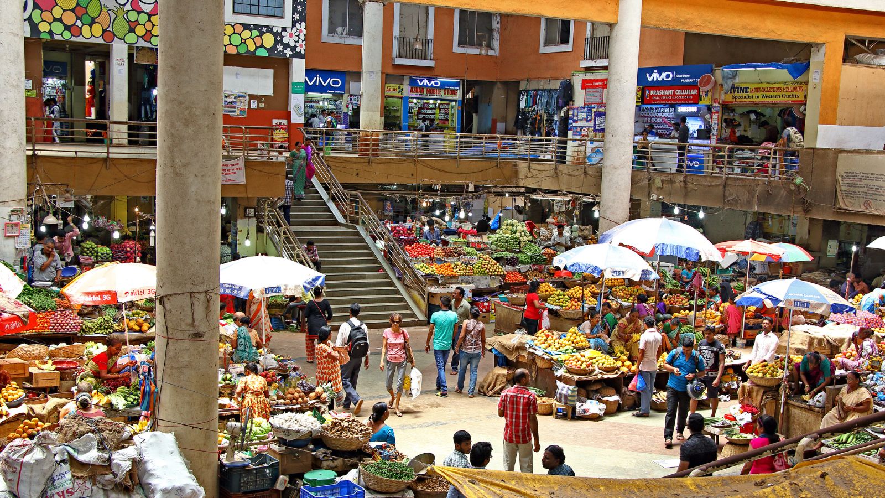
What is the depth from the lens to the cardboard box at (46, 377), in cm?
1089.1
